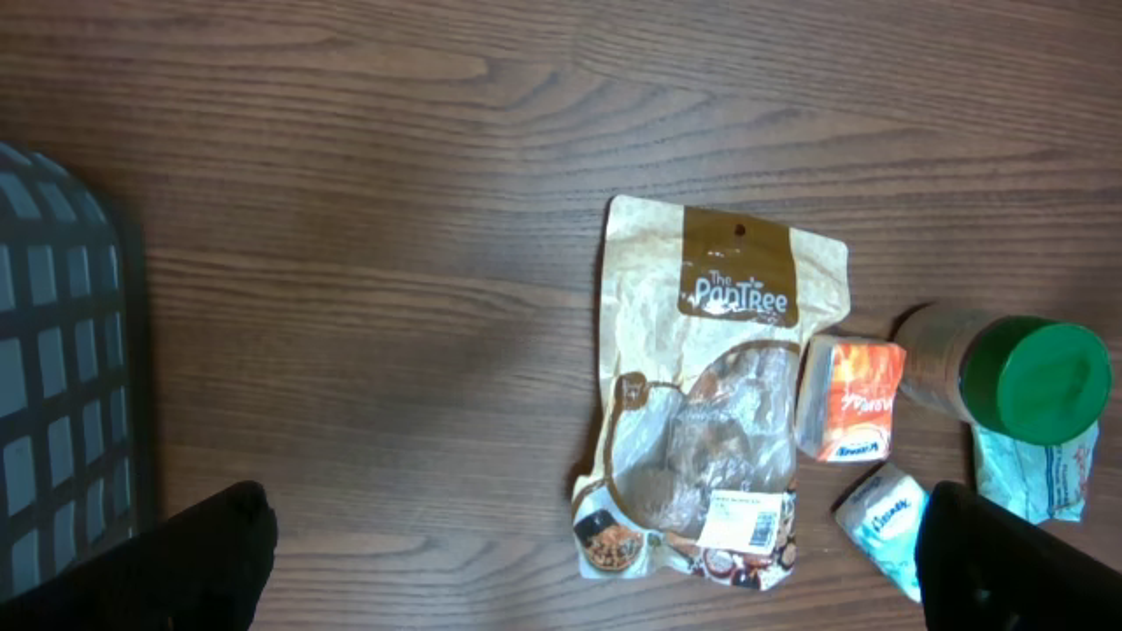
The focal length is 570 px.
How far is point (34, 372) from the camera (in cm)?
21.1
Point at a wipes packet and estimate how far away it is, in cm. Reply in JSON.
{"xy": [1035, 475], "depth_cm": 37.0}
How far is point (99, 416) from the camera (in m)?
0.257
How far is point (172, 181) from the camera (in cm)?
30.5
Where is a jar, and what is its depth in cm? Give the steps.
Pixel: (1010, 370)
Edges: (990, 428), (1012, 316)
Span in the image = √((1012 − 990)² + (428 − 316)²) = 114 px
Actual span ≈ 6.1 cm
Distance from the camera = focal length × actual span ÷ span in the image = 570 × 6.1 ÷ 114 = 30.5 cm
